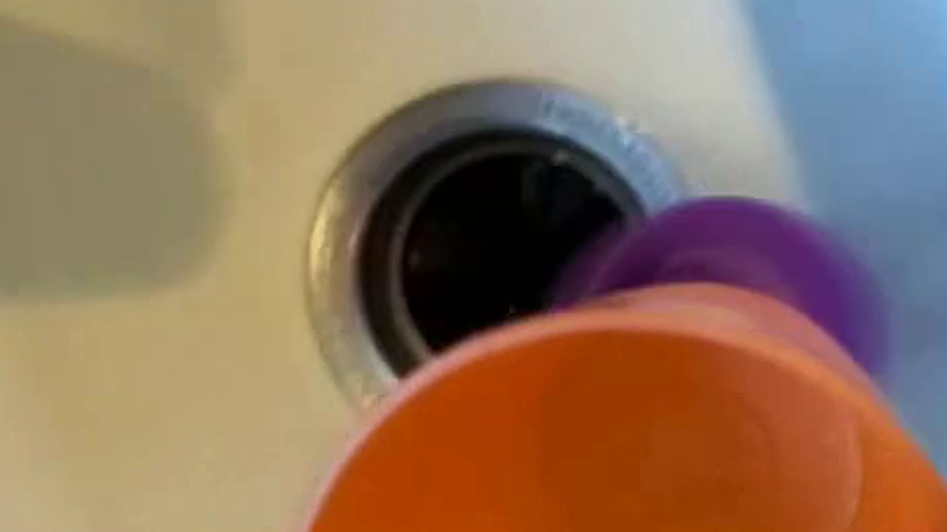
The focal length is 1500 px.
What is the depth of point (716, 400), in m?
0.21
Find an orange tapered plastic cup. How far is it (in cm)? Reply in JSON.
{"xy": [622, 494], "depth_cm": 21.2}
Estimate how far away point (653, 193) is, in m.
0.44
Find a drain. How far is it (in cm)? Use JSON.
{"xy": [504, 166], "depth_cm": 43.6}
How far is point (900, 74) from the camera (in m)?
0.42
